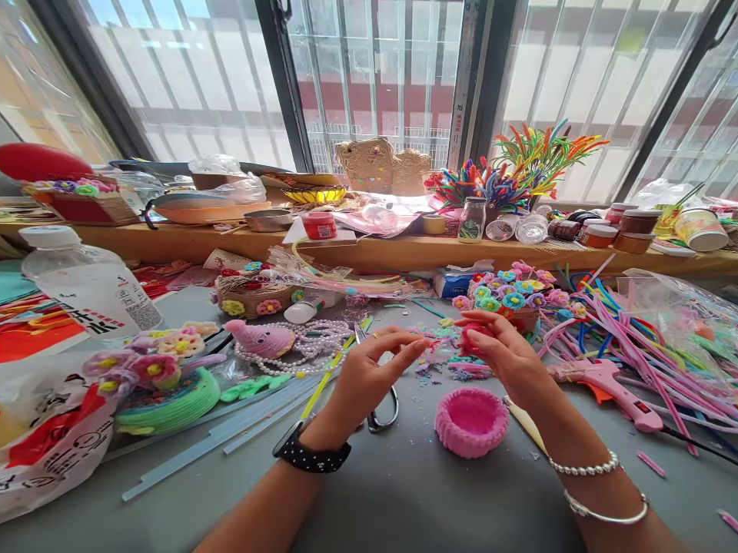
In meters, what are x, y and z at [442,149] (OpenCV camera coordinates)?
(0.292, -0.687, 0.933)

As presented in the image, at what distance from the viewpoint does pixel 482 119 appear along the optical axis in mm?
808

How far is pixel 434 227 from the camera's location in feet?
1.88

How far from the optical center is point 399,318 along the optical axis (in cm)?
46.6

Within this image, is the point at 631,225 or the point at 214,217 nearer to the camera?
the point at 631,225

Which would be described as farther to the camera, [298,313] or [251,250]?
[251,250]

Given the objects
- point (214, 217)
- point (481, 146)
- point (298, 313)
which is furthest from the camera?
point (481, 146)

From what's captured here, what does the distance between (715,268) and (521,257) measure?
44.6cm

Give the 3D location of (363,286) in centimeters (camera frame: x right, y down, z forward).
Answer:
(-0.7, 2.6, 49.3)

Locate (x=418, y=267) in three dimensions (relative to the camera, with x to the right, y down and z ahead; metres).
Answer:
(0.116, -0.026, 0.556)

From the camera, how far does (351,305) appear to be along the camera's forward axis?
49.7 cm

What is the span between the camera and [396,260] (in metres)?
0.56

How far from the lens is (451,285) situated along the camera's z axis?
0.50m

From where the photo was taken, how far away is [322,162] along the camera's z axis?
110.7 centimetres

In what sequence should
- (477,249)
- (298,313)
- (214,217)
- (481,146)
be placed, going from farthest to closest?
(481,146)
(214,217)
(477,249)
(298,313)

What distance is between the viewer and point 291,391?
1.110 feet

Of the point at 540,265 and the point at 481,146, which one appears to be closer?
the point at 540,265

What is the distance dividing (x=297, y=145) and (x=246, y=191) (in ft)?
1.75

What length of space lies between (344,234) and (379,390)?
428 mm

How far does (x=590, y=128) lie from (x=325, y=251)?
1.24 metres

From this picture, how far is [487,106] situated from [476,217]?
69.3 cm

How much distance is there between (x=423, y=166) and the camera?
38.34 inches

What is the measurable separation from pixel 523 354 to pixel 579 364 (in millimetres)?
193
